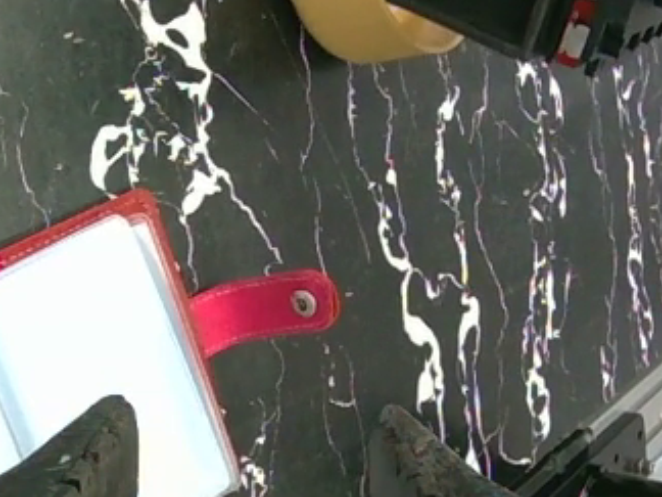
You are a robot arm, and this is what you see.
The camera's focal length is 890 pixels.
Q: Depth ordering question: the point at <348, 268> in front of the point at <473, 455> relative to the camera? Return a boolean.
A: True
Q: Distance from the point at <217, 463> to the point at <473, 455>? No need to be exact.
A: ~20 centimeters.
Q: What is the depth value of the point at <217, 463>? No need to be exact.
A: ~28 centimeters.
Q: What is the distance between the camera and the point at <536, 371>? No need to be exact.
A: ~49 centimeters.
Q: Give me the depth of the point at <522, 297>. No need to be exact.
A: ~48 centimeters.
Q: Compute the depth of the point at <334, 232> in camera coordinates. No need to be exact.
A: ~35 centimeters.
